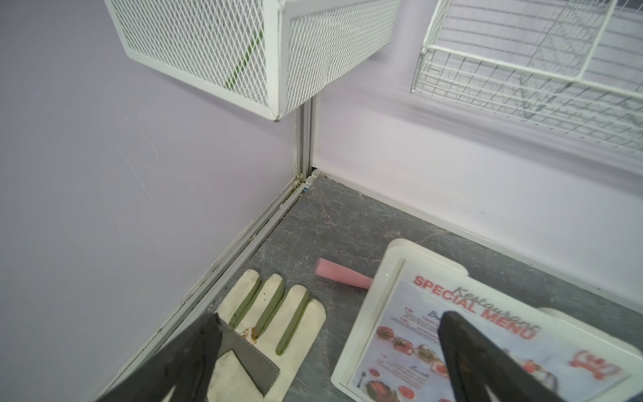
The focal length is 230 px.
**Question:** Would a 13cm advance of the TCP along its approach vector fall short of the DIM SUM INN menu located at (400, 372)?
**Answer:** Nope

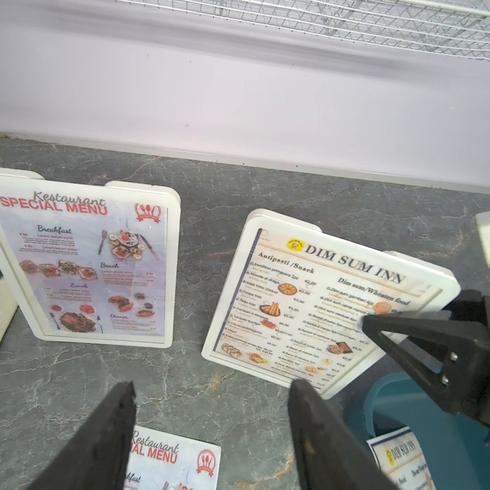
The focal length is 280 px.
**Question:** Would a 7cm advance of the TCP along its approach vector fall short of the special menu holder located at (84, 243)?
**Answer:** Yep

